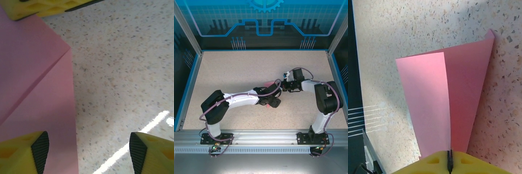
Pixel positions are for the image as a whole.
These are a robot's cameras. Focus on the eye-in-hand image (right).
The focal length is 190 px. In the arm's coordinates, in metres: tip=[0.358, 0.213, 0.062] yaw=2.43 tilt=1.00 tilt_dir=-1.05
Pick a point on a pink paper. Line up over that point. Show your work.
Pink paper: pixel (443, 95)
Where the gripper would land: (520, 135)
Error right in the picture: about -0.032 m
Error up in the picture: about 0.026 m
Picture right, in the arm's axes = (cos(yaw), sin(yaw)) = (cos(2.43), sin(2.43)) = (-0.757, 0.653)
Picture up, in the arm's axes = (-sin(yaw), cos(yaw)) = (-0.653, -0.757)
Move = error right * picture right + error up * picture up = -0.032 * (-0.757, 0.653) + 0.026 * (-0.653, -0.757) = (0.007, -0.041) m
New position = tip + move = (0.358, 0.213) + (0.007, -0.041) = (0.365, 0.172) m
Length of the move = sqrt(0.007^2 + (-0.041)^2) = 0.042 m
Lined up before the move (within 0.02 m)? 0.042 >= 0.02, so no
